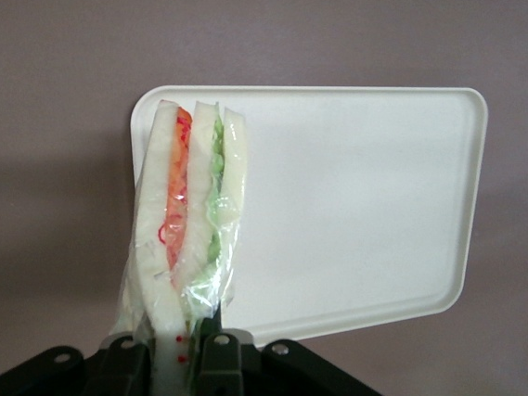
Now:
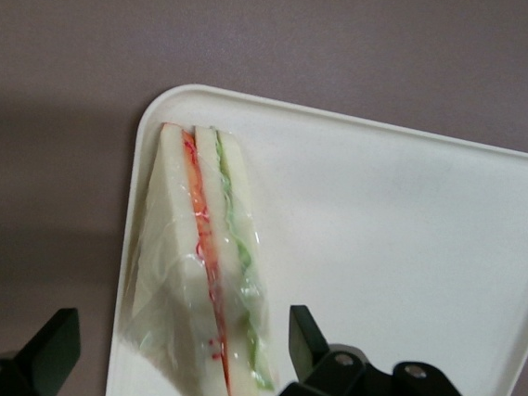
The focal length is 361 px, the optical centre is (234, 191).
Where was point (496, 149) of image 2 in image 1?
[399, 90]
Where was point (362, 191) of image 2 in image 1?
[303, 141]
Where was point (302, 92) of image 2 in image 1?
[241, 77]
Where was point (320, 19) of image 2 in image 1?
[242, 23]
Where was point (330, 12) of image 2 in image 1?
[248, 17]
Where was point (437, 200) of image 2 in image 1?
[364, 137]
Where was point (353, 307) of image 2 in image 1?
[318, 231]
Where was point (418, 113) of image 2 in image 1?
[332, 75]
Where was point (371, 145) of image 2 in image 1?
[301, 105]
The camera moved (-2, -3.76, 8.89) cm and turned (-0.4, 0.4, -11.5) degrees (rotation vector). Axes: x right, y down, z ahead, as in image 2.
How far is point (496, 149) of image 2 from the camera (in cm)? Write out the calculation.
Same point in image 1: (399, 90)
Lens distortion: small
Without the rotation = (399, 90) rotated by (0.4, -0.4, 11.5) degrees = (413, 122)
Parallax in x = 413 - 496 = -83 px
Pixels from centre = 413 - 234 = 179 px
Depth = (focal length * move right - pixels from centre * move ahead) / parallax = (361 * (-2) - 179 * 8.89) / (-83) = (-722 - 1591.31) / (-83) = -2313.31 / (-83) = 27.9 cm
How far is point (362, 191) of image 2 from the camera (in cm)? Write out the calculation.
Same point in image 1: (303, 141)
Lens distortion: small
Without the rotation = (303, 141) rotated by (0.4, -0.4, 11.5) degrees = (309, 153)
Parallax in x = 309 - 362 = -53 px
Pixels from centre = 309 - 234 = 75 px
Depth = (focal length * move right - pixels from centre * move ahead) / parallax = (361 * (-2) - 75 * 8.89) / (-53) = (-722 - 666.75) / (-53) = -1388.75 / (-53) = 26.2 cm
